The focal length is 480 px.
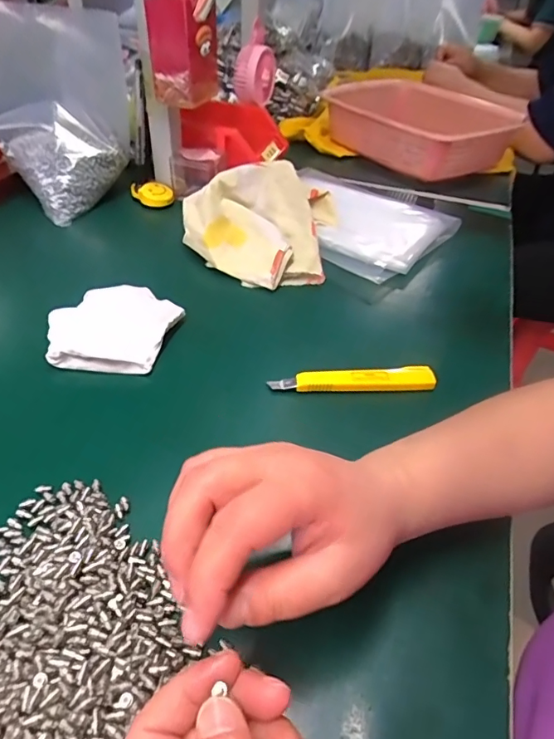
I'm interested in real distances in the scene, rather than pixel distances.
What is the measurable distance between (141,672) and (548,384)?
1.026 feet

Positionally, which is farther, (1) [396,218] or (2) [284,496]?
(1) [396,218]

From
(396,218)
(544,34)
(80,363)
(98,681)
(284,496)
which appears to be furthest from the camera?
(544,34)

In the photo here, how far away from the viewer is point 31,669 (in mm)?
232

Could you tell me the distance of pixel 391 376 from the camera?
1.299ft

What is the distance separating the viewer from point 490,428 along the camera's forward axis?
1.017 ft

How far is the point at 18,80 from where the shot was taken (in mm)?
551

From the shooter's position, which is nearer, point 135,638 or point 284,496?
point 284,496

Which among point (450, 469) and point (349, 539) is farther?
point (450, 469)

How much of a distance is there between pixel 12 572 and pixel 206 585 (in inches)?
6.31

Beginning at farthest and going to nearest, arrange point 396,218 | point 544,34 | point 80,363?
1. point 544,34
2. point 396,218
3. point 80,363

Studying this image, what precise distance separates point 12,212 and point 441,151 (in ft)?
1.891

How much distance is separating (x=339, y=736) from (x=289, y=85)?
900mm

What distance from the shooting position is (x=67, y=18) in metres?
0.507

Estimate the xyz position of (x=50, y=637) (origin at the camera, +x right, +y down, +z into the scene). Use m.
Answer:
(-0.116, 0.137, 0.247)

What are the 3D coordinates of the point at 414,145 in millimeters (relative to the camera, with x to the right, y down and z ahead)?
(194, -315, 681)

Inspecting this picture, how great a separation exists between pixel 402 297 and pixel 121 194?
1.309 ft

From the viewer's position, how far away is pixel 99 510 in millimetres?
305

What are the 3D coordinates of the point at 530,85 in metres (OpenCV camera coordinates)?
(0.610, -0.684, 1.162)

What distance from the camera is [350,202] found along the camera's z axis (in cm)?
61.5

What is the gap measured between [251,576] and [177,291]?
16.56 inches

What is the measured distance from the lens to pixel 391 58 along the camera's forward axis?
1.237 m

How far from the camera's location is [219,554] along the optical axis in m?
0.184
